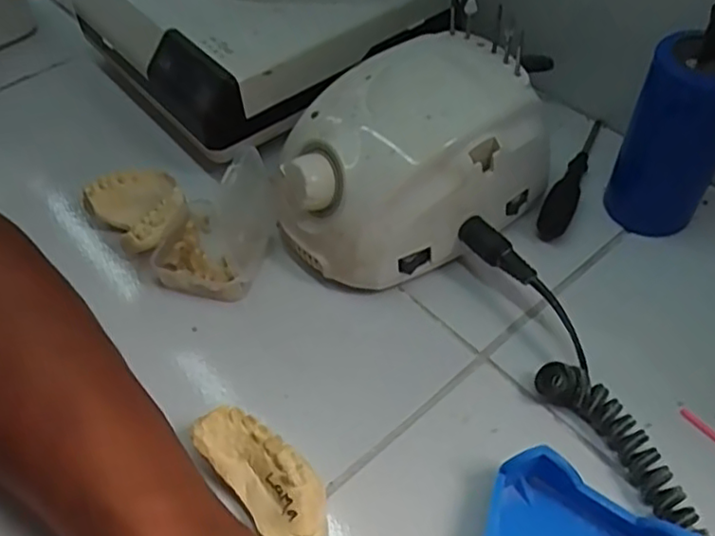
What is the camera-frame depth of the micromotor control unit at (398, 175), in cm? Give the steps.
Edges: (279, 222), (537, 93)
Real span parallel to the image plane ~ 15.8 cm
Span in pixels = sqrt((537 - 279)**2 + (222 - 93)**2) = 288 px
Focal length ~ 650 px
Depth = focal length * real span / span in pixels = 650 * 15.8 / 288 = 35.7 cm
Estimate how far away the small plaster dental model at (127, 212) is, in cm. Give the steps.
Edges: (92, 181), (157, 246)
Real span parallel to the image plane ~ 5.3 cm
Span in pixels = sqrt((157 - 92)**2 + (246 - 181)**2) = 92 px
Depth = focal length * real span / span in pixels = 650 * 5.3 / 92 = 37.4 cm
